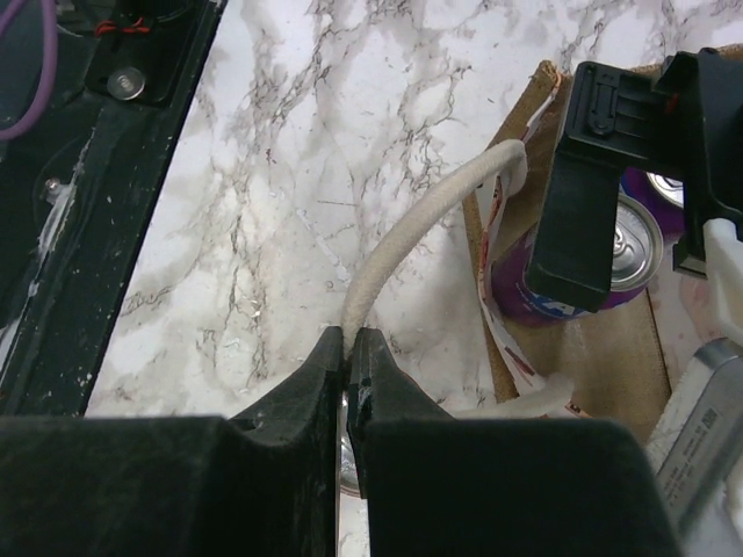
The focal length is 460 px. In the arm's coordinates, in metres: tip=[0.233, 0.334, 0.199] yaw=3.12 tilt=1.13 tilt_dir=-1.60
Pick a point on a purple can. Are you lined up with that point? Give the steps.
Purple can: pixel (639, 237)
Where the gripper would land if lowered vertically: (353, 369)
Gap right in the picture ≈ 0.148 m
Gap up in the picture ≈ 0.059 m
Picture right, in the arm's axes = (cos(yaw), sin(yaw)) = (cos(3.12), sin(3.12)) = (-1.000, 0.022)
Picture up, in the arm's axes = (-sin(yaw), cos(yaw)) = (-0.022, -1.000)
Move = gap right × picture right + gap up × picture up = 0.148 × (-1.000, 0.022) + 0.059 × (-0.022, -1.000) = (-0.149, -0.056) m
New position = tip + move = (0.233, 0.334) + (-0.149, -0.056) = (0.084, 0.278) m
Length of the move = √((-0.149)² + (-0.056)²) = 0.159 m
Lined up (within 0.02 m)? 0.159 ≥ 0.02, so no
